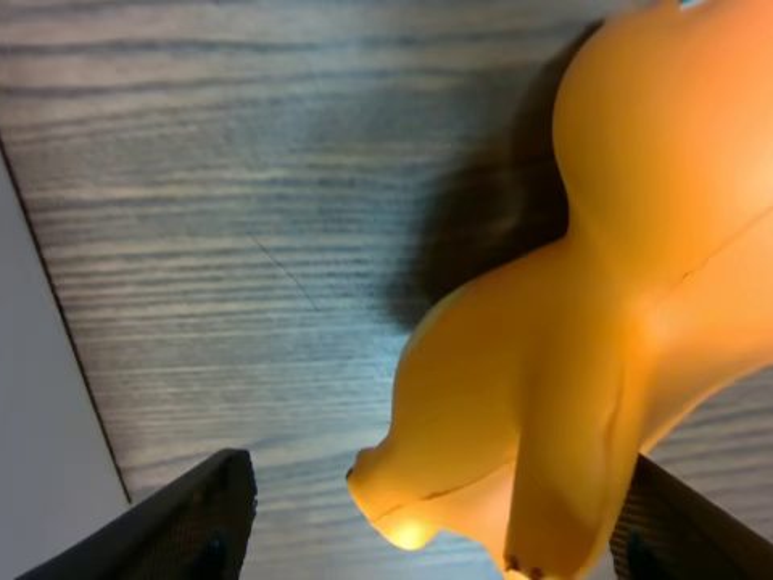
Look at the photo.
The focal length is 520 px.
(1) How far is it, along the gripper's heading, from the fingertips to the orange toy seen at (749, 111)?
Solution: roughly 0.5 centimeters
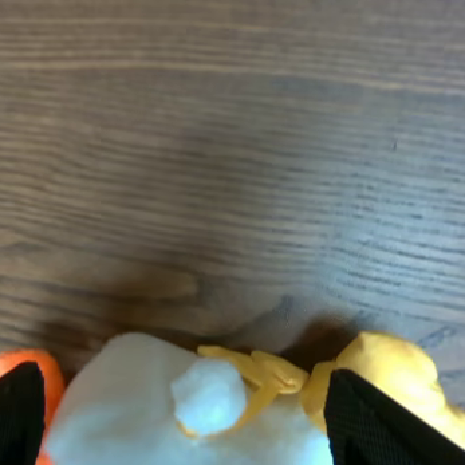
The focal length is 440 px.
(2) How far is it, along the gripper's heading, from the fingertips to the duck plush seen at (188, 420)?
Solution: roughly 1.6 centimeters
